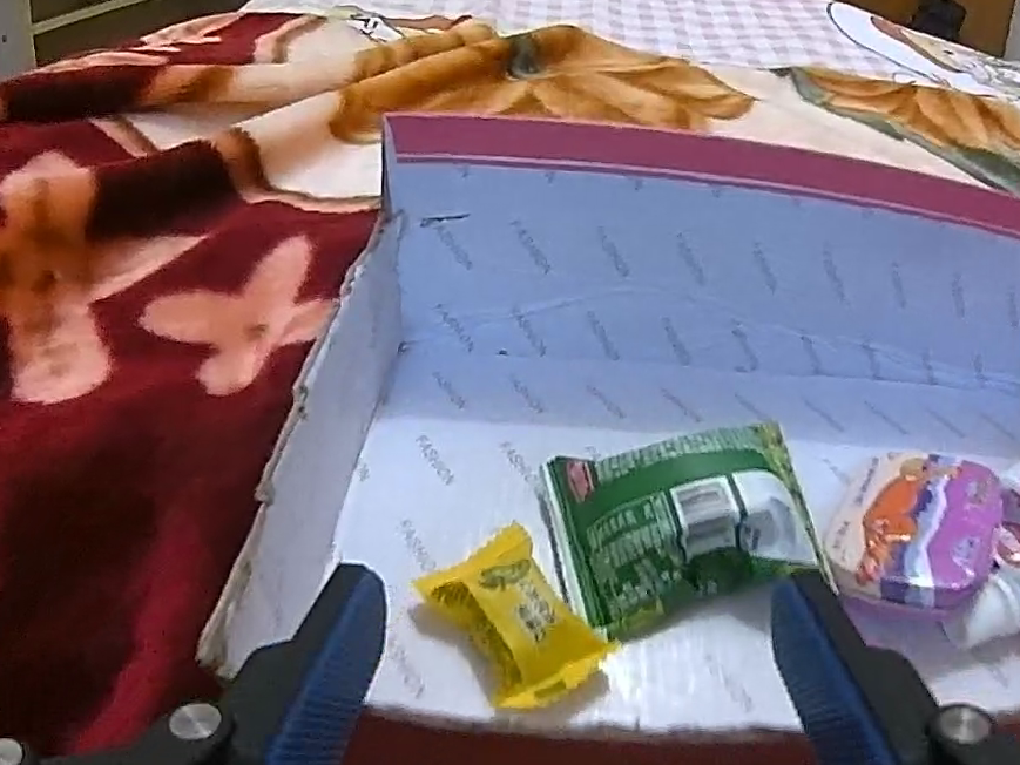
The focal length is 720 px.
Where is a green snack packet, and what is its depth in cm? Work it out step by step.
Pixel: (671, 523)
Opposite edges: (558, 555), (801, 494)
Size in the image = √((801 - 558)² + (555 - 494)²) = 251 px
True size ≈ 6.6 cm
Depth = focal length · true size / size in the image = 720 · 6.6 / 251 = 18.9 cm
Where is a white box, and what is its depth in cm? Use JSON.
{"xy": [587, 291], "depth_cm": 24.9}
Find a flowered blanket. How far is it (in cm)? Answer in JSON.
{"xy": [26, 338], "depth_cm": 22.9}
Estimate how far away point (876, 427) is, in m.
0.25
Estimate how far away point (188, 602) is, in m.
0.16
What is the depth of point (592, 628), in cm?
17.4
